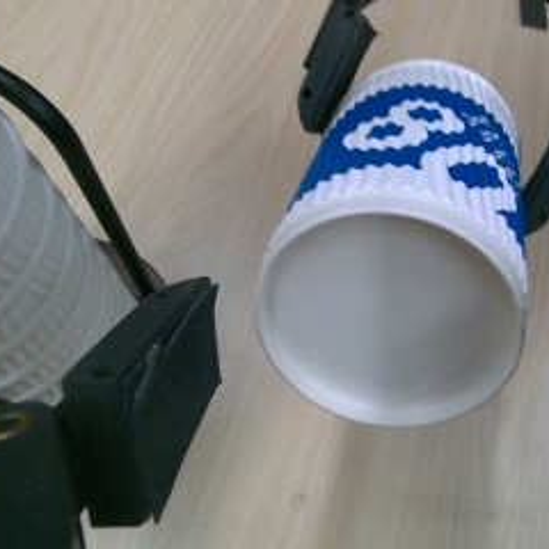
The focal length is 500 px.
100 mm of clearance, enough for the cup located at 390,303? Yes.
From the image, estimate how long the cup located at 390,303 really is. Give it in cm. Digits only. 9.8
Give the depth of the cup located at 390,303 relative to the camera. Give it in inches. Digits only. 4.2
